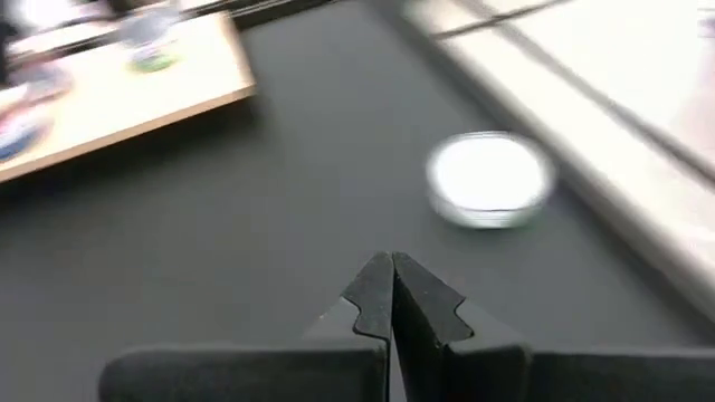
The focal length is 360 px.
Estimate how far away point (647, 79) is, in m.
1.607
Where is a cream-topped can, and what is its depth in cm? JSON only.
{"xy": [491, 180], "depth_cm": 29.3}
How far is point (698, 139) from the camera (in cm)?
137.3
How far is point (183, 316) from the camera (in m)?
0.290
